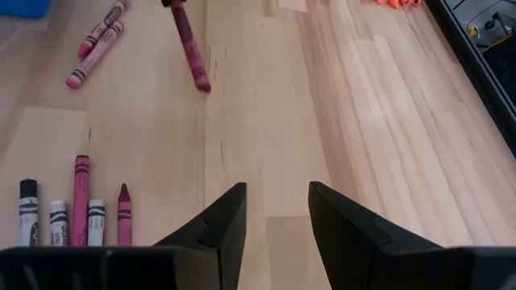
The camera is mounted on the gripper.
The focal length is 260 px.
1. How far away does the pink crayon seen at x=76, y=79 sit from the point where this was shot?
20.6cm
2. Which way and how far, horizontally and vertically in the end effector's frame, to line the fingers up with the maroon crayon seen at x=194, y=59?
left 4.7cm; up 5.0cm
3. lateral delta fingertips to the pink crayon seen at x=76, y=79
left 15.4cm
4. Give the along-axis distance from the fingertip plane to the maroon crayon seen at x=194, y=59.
6.5cm
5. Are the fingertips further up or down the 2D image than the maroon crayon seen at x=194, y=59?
down
